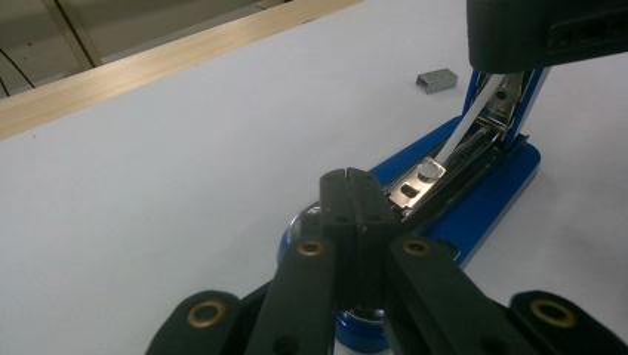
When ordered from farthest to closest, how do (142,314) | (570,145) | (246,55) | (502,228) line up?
(246,55)
(570,145)
(502,228)
(142,314)

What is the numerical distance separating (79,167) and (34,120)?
108 millimetres

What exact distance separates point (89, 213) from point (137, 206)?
21 mm

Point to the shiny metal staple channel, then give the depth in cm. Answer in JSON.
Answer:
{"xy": [413, 184], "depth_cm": 10.2}

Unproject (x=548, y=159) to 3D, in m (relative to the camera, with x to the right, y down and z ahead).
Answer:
(0.125, -0.010, 0.170)

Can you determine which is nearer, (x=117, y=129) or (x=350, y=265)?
(x=350, y=265)

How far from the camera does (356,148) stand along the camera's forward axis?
17.8 cm

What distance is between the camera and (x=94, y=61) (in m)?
1.135

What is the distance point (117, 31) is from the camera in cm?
115.0

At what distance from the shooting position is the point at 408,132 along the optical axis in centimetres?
18.7

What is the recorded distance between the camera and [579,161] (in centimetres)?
16.9

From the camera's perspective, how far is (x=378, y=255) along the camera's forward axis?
0.252ft

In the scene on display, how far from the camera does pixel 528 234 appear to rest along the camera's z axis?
139mm

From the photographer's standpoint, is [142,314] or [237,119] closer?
[142,314]

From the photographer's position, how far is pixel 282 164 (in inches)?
6.69

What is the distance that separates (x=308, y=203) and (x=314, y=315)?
10.2 cm

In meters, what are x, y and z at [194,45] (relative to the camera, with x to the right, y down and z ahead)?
(-0.117, -0.131, 0.314)

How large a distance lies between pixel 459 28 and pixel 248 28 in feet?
0.678
